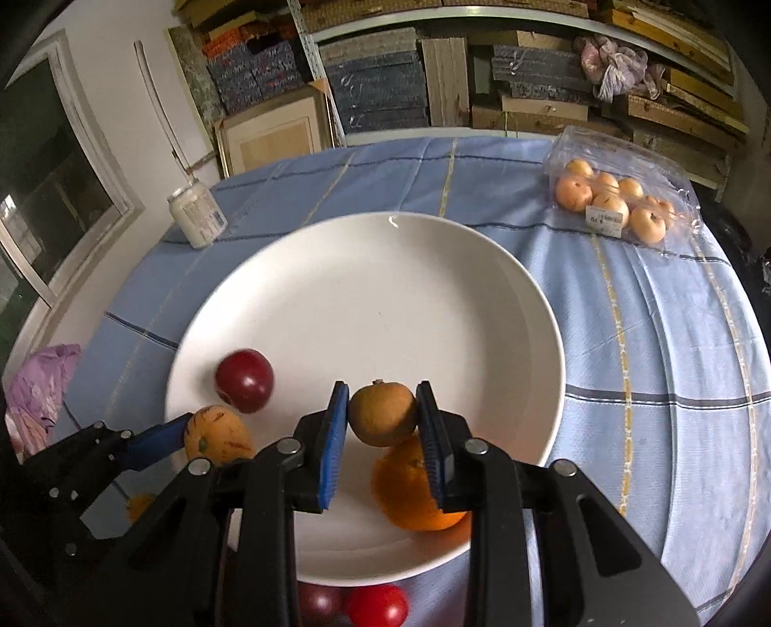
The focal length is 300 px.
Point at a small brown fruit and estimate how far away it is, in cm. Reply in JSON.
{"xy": [384, 410], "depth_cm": 11.0}
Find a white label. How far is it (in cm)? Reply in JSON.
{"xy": [608, 223], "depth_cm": 21.3}
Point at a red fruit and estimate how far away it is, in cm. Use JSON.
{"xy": [245, 373], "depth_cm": 16.2}
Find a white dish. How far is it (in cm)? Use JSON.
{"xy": [408, 299], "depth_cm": 21.7}
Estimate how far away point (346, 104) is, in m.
1.031
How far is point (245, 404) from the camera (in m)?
0.163
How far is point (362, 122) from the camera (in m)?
1.091
